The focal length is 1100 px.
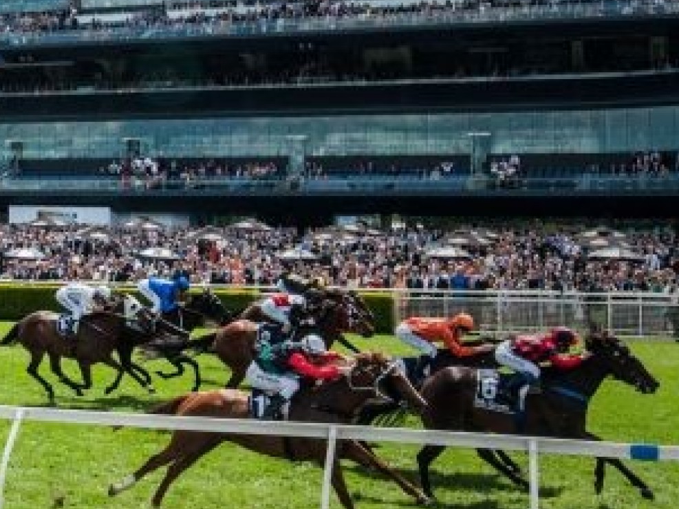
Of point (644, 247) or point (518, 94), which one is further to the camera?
point (518, 94)

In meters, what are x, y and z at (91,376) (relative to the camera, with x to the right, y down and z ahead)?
(-3.09, 1.53, 13.78)

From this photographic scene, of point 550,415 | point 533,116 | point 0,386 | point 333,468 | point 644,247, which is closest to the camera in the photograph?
point 333,468

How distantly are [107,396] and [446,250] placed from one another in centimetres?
1418

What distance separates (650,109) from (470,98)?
5.98 m

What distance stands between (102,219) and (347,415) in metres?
32.2

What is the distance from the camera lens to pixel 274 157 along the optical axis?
39.1 meters

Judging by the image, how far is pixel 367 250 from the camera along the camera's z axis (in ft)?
89.0

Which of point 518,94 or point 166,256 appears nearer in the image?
point 166,256

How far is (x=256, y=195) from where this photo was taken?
36717 millimetres

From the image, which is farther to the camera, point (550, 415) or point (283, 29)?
point (283, 29)

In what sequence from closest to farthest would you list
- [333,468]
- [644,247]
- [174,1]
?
[333,468]
[644,247]
[174,1]

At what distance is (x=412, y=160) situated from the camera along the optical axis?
37.4 m

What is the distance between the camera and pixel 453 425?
8.21 metres

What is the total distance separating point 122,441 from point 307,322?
7.91 ft

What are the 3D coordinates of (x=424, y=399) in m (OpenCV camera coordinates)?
(0.60, 1.04, 7.85)

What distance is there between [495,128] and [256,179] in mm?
8169

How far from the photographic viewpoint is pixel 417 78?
38445 millimetres

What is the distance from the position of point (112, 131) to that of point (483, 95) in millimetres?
14375

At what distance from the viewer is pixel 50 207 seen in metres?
39.9

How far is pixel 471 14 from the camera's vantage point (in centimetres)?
3591

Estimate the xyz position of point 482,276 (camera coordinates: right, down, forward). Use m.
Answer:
(2.83, 0.43, 21.78)

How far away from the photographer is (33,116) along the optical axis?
43502 mm
